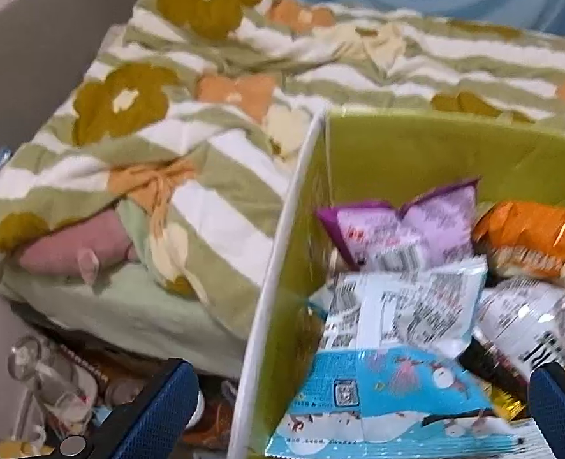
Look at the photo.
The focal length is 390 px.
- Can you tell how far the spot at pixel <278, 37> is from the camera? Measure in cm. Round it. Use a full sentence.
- From the lens, the spot at pixel <278, 37> is about 90 centimetres away.
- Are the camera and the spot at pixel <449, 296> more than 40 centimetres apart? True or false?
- false
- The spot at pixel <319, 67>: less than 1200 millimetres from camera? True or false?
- true
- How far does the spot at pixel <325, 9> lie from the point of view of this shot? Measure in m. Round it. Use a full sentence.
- The estimated depth of the spot at pixel <325, 9> from the camera is 1.07 metres.
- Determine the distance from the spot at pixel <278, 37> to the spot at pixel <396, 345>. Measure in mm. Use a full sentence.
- The distance of the spot at pixel <278, 37> from the spot at pixel <396, 345> is about 908 millimetres.
